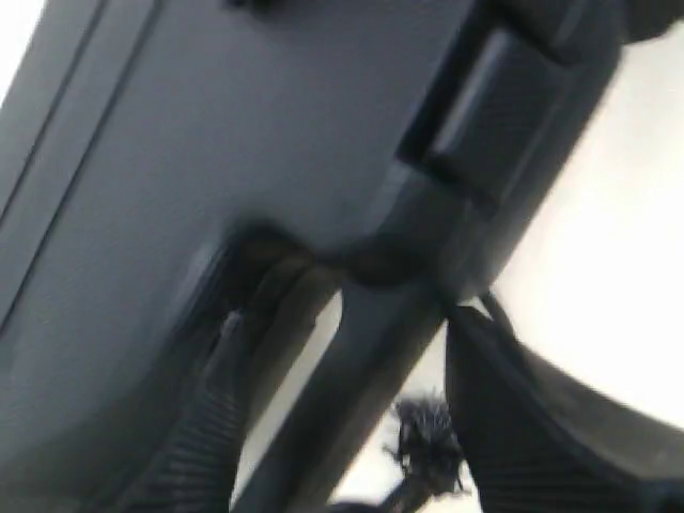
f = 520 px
**Question:** Find a tuft and give the pixel.
**Answer:** (428, 438)

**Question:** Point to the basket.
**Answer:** Not in this picture.

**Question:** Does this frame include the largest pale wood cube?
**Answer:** No.

